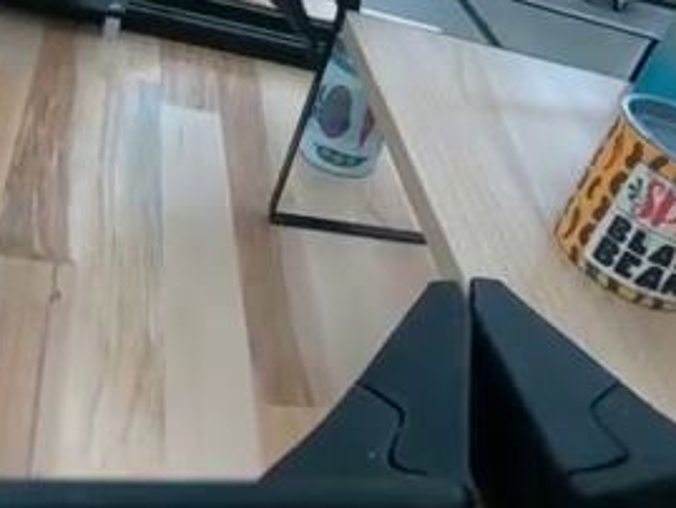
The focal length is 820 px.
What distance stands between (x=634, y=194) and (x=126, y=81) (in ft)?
1.409

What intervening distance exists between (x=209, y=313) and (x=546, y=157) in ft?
0.644

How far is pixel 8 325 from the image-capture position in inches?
15.74

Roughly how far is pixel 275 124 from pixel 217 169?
9.0 centimetres

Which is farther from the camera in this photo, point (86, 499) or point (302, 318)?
point (302, 318)

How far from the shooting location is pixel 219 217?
0.520m

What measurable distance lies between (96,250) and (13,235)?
0.143 feet

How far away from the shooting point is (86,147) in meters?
0.532

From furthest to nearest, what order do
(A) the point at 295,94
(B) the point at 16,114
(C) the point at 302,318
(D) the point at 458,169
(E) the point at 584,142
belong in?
(A) the point at 295,94 > (B) the point at 16,114 > (C) the point at 302,318 > (E) the point at 584,142 > (D) the point at 458,169

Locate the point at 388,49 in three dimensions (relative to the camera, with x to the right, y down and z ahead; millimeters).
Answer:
(27, -108, 422)

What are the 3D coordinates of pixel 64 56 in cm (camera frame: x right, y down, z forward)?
(-20.3, -14.7, 61.0)

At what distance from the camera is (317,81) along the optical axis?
0.548 m

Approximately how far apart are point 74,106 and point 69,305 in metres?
0.195

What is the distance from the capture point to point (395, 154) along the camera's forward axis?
350 mm

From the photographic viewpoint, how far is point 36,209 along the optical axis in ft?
1.537

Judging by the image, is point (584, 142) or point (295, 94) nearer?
point (584, 142)

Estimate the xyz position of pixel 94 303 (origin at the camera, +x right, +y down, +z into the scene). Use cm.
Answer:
(-12.4, 2.4, 42.8)

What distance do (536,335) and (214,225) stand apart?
0.435 metres

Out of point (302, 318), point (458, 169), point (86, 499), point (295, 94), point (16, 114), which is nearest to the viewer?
point (86, 499)

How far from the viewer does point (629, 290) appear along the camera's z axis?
11.95 inches

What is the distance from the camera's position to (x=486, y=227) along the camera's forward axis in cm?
31.6

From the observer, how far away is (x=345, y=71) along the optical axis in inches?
21.66

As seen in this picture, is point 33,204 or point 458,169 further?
point 33,204
